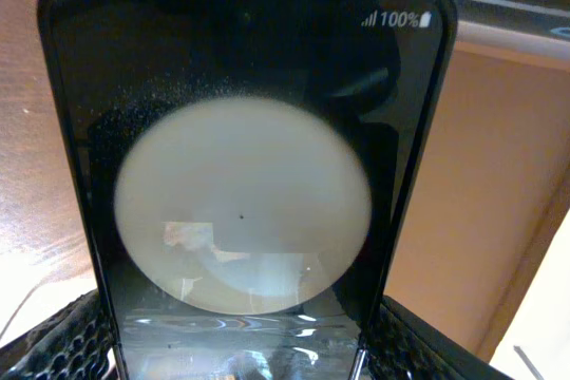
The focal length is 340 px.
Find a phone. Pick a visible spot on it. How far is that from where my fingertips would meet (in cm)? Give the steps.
Where the fingertips would meet: pixel (242, 312), depth ~ 9.5 cm
Phone: pixel (246, 107), depth ~ 6.6 cm
Forward = object depth - fingertip depth = 6.6 - 9.5 = -2.9 cm
Right of the fingertips ~ 0.1 cm
Down from the fingertips ~ -5.0 cm
Distance = sqrt(forward**2 + right**2 + down**2) = sqrt((-2.9)**2 + 0.1**2 + (-5.0)**2) = 5.8 cm
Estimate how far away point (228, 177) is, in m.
0.07
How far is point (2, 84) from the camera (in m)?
0.25
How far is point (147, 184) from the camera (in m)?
0.07
